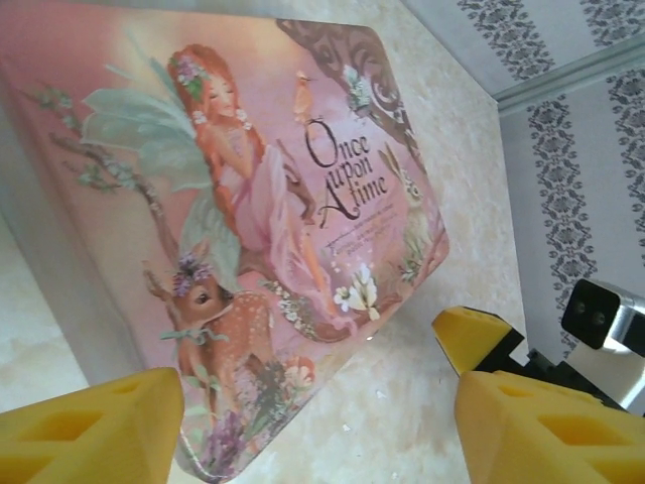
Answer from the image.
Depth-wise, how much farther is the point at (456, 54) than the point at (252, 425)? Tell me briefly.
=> Close to 54.1 centimeters.
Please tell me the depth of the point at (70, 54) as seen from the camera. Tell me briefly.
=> 12.9 centimeters or so.
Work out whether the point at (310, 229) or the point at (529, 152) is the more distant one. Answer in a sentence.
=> That's the point at (529, 152).
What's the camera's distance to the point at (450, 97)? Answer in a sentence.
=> That's 60.1 centimeters.
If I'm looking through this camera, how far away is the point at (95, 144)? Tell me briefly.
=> 13.1 centimeters, roughly.
